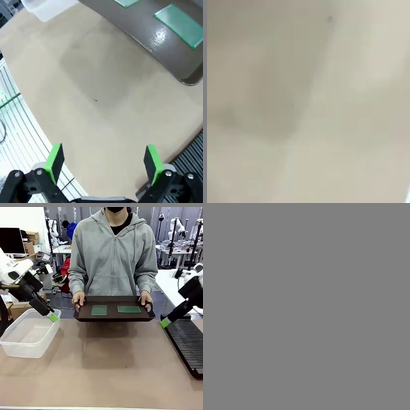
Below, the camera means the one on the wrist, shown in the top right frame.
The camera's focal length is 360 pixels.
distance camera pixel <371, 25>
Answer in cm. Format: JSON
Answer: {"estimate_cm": 50.4}
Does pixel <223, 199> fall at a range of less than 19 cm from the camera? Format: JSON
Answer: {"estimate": false}
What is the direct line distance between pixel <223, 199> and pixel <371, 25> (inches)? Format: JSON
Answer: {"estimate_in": 12.4}
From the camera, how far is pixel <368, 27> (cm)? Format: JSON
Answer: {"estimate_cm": 50.2}
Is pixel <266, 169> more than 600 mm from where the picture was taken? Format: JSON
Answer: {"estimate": false}
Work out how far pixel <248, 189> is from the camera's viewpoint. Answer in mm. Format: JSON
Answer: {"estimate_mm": 402}
